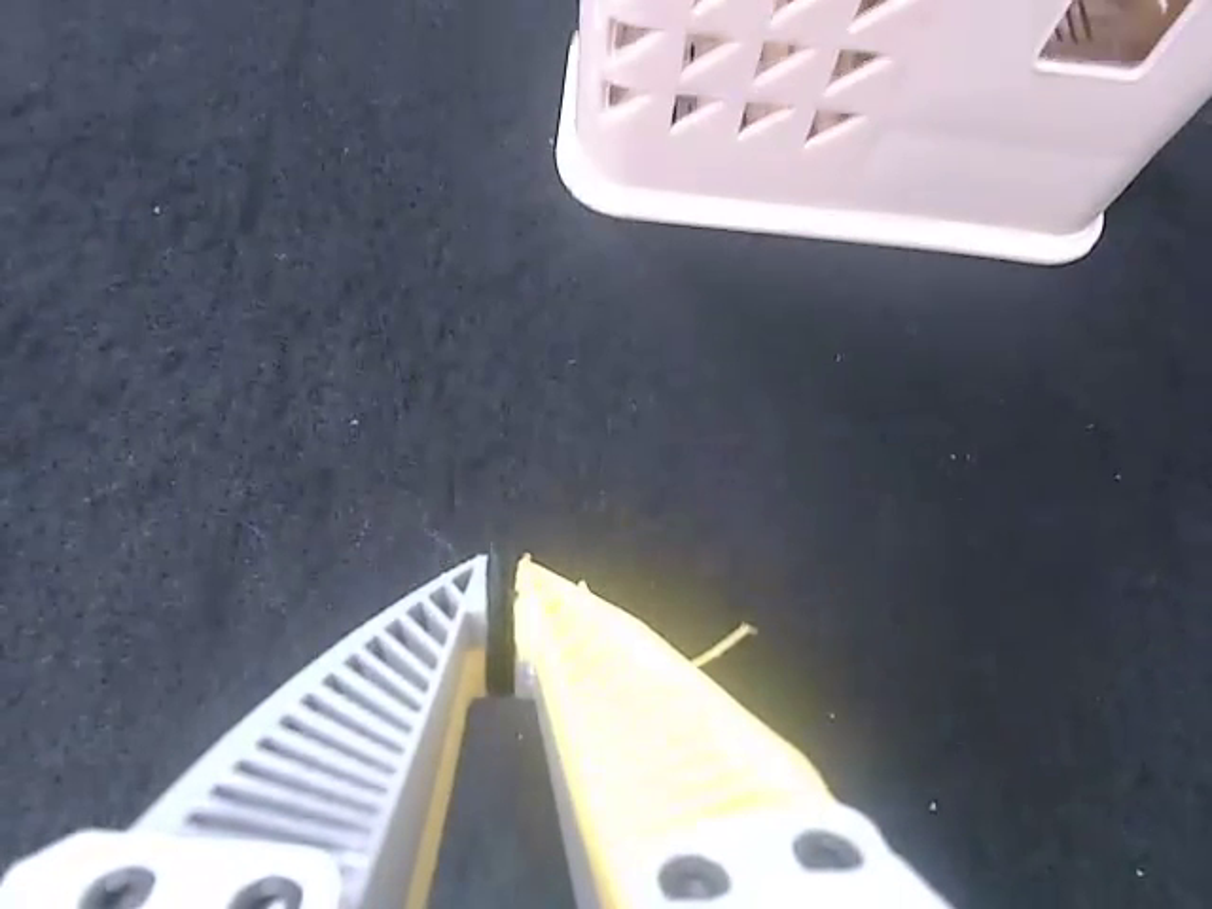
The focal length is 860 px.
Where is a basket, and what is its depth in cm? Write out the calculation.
Pixel: (853, 133)
Opposite edges: (557, 132), (1175, 132)
Apparent size = 1175 - 557 = 618 px
Physical size ≈ 14.7 cm
Distance = focal length · physical size / apparent size = 860 · 14.7 / 618 = 20.5 cm
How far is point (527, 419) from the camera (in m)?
0.198
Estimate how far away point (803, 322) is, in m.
0.215
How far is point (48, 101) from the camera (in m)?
0.237
